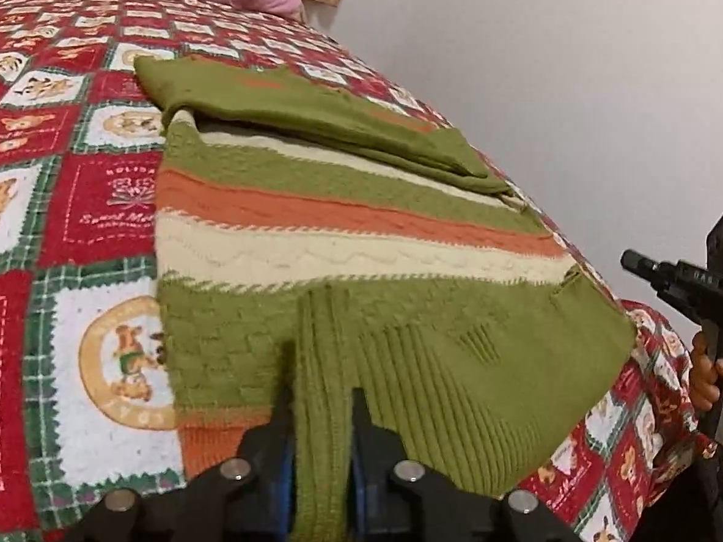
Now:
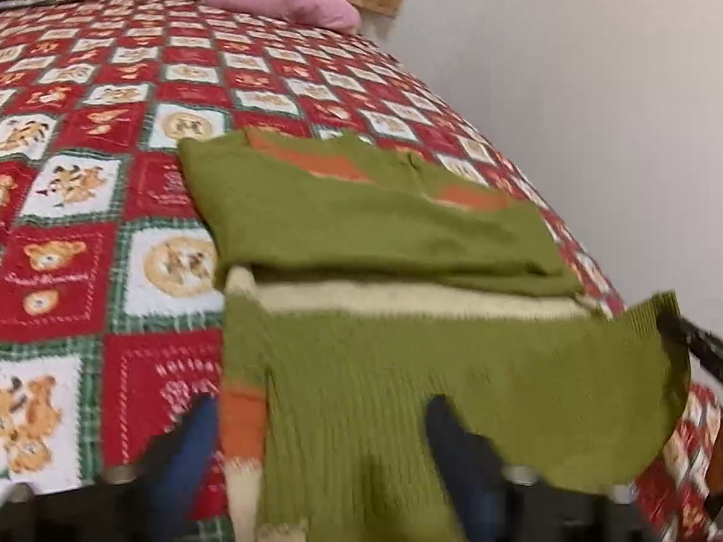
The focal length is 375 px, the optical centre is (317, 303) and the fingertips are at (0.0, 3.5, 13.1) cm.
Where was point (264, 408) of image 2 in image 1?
[197, 184]
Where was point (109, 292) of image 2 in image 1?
[72, 135]
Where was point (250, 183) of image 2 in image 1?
[194, 76]
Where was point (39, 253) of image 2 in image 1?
[13, 122]
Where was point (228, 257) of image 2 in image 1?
[173, 103]
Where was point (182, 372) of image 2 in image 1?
[127, 173]
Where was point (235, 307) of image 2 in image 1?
[176, 127]
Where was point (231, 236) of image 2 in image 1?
[176, 94]
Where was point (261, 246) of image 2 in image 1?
[202, 98]
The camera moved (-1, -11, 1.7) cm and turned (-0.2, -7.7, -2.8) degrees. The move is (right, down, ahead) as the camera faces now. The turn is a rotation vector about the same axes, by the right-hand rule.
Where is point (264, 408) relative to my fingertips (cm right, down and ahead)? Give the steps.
Match in image 1: (197, 184)
Lens distortion: small
Corrected for the turn = (197, 184) rotated by (0.2, 7.7, 2.8) degrees = (256, 182)
Parallax in y = 182 − 408 = -226 px
Pixels from centre = 182 − 303 = -121 px
Depth = (focal length × move down − pixels from centre × move ahead) / parallax = (375 × (-11) − (-121) × 1.7) / (-226) = (-4125 − (-205.7)) / (-226) = -3919.3 / (-226) = 17.3 cm
Right of the camera ≈ -2.5 cm
Down from the camera ≈ 5.0 cm
From the fingertips = (right, down, depth) − fingertips = (-2.5, 5.0, 17.3) − (0.0, 3.5, 13.1) = (-2.5, 1.5, 4.2) cm
Between the fingers? no
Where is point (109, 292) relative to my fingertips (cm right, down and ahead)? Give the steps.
Match in image 1: (72, 135)
Lens distortion: too large to triangulate
Estimated depth ≈ 18.8 cm
Right of the camera ≈ -11.7 cm
Down from the camera ≈ -0.6 cm
From the fingertips = (right, down, depth) − fingertips = (-11.7, -0.6, 18.8) − (0.0, 3.5, 13.1) = (-11.7, -4.1, 5.7) cm
Between the fingers? no
